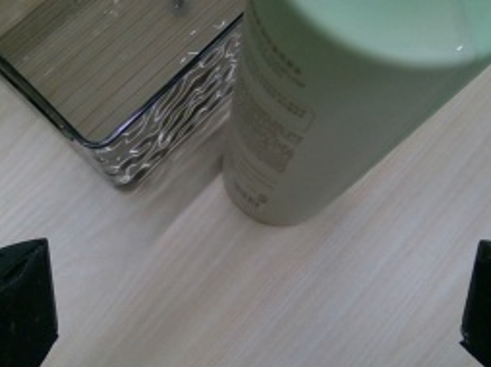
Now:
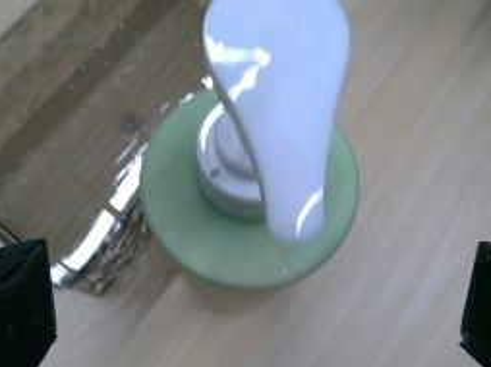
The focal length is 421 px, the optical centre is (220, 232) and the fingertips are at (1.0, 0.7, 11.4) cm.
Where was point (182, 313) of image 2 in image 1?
[220, 219]
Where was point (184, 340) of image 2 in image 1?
[219, 249]
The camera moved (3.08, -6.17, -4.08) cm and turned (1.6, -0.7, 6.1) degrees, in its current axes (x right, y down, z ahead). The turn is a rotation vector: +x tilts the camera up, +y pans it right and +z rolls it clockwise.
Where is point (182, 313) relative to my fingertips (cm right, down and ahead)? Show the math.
In image 1: (220, 219)
Lens distortion: small
Without the rotation = (220, 219) rotated by (-1.6, 0.7, -6.1) degrees = (224, 231)
Disparity in y = 231 - 313 = -82 px
Pixels from centre = 231 - 232 = -1 px
Depth = (focal length * move down - pixels from centre * move ahead) / disparity = (421 * (-6.17) - (-1) * (-4.08)) / (-82) = (-2597.57 - 4.08) / (-82) = -2601.65 / (-82) = 31.7 cm
Right of the camera = (x - centre x) * depth / focal length = (182 - 220) * 31.7 / 421 = -2.9 cm
Down from the camera = (y - centre y) * depth / focal length = (313 - 232) * 31.7 / 421 = 6.1 cm
Offset = (right, down, depth) - fingertips = (-2.9, 6.1, 31.7) - (1.0, 0.7, 11.4) = (-3.9, 5.4, 20.3) cm
If I closed now, would that point be between the fingertips? no
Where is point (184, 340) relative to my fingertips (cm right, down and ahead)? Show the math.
In image 1: (219, 249)
Lens distortion: small
Without the rotation = (219, 249) rotated by (-1.6, 0.7, -6.1) degrees = (227, 261)
Disparity in y = 261 - 340 = -79 px
Pixels from centre = 261 - 232 = 29 px
Depth = (focal length * move down - pixels from centre * move ahead) / disparity = (421 * (-6.17) - 29 * (-4.08)) / (-79) = (-2597.57 - (-118.32)) / (-79) = -2479.25 / (-79) = 31.4 cm
Right of the camera = (x - centre x) * depth / focal length = (184 - 220) * 31.4 / 421 = -2.7 cm
Down from the camera = (y - centre y) * depth / focal length = (340 - 232) * 31.4 / 421 = 8.1 cm
Offset = (right, down, depth) - fingertips = (-2.7, 8.1, 31.4) - (1.0, 0.7, 11.4) = (-3.7, 7.4, 20.0) cm
If I closed now, would that point be between the fingertips? no
